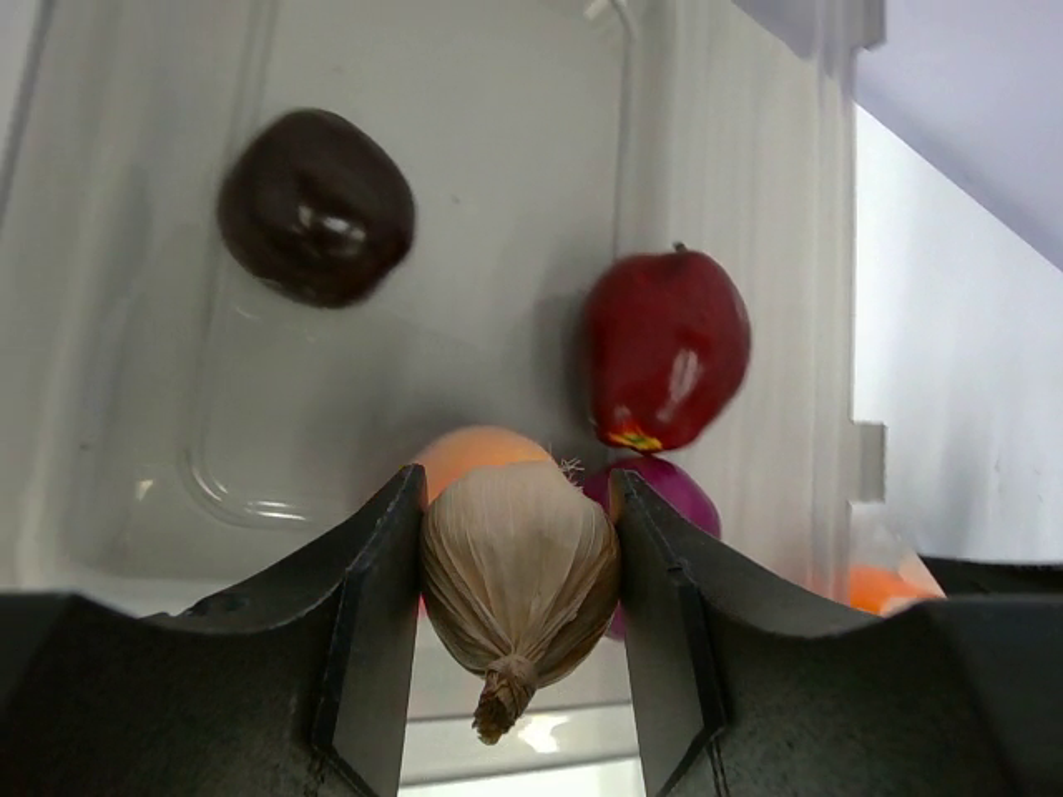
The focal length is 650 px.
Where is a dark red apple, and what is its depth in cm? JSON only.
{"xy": [665, 346], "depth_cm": 25.8}
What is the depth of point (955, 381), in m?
0.475
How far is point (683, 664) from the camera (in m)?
0.084
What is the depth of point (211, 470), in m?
0.236
